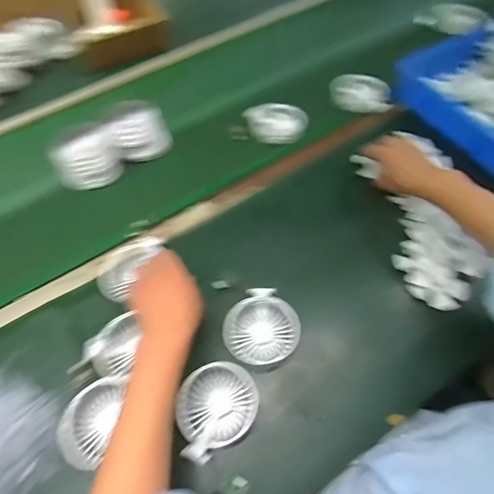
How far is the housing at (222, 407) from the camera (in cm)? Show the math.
Opposite edges: (205, 365), (205, 463)
Actual span ≈ 12.1 cm
Apparent span = 463 − 365 = 98 px
Focal length ≈ 340 px
Depth = focal length × actual span ÷ apparent span = 340 × 12.1 ÷ 98 = 42.0 cm
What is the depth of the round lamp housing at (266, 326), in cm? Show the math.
Opposite edges: (222, 327), (301, 326)
Actual span ≈ 10.7 cm
Apparent span = √((301 − 222)² + (327 − 326)²) = 79 px
Depth = focal length × actual span ÷ apparent span = 340 × 10.7 ÷ 79 = 46.1 cm
